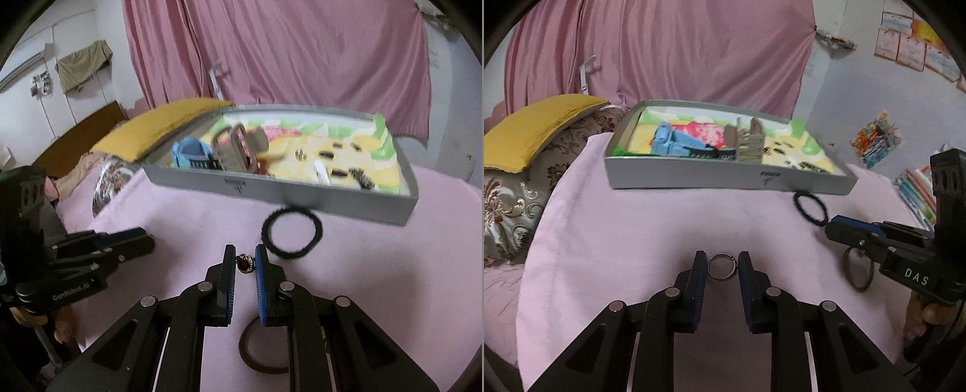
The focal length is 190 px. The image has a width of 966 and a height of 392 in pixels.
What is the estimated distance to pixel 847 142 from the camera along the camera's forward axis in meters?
1.00

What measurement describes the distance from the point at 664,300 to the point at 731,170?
13.4cm

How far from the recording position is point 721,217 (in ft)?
0.55

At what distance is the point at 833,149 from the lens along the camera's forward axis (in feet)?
3.71

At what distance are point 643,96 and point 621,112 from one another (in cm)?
38.0

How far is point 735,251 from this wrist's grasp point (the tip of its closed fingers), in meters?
0.02

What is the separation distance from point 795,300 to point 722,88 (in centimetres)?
132.4

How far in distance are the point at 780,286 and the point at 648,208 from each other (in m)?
0.13

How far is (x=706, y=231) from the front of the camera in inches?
6.00

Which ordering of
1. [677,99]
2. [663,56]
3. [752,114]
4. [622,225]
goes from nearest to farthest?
[622,225], [752,114], [663,56], [677,99]

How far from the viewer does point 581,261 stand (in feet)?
0.34

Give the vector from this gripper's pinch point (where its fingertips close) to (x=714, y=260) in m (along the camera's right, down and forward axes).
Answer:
(-0.006, 0.002, 0.003)

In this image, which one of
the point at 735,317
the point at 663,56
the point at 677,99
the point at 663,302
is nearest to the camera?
the point at 663,302

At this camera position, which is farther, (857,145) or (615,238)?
(857,145)

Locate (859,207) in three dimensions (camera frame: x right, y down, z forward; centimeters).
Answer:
(23.2, -0.4, 25.0)

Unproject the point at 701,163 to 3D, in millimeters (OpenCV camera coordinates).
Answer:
(-18, -41, 162)

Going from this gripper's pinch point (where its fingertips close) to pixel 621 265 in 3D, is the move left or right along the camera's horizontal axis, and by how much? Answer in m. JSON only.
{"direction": "left", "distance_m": 0.072}

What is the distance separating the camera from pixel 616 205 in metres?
0.15

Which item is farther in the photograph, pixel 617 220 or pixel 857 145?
pixel 857 145

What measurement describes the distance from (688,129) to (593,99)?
60.0 cm

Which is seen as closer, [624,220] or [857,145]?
[624,220]

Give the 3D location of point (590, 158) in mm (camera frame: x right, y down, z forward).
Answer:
(-168, -66, 186)

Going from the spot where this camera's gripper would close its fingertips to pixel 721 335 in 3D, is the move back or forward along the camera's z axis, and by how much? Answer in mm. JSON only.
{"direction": "back", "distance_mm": 34}

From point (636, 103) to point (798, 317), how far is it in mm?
1393

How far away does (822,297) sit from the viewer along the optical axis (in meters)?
0.13

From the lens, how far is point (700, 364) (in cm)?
8.0

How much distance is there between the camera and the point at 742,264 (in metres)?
0.10
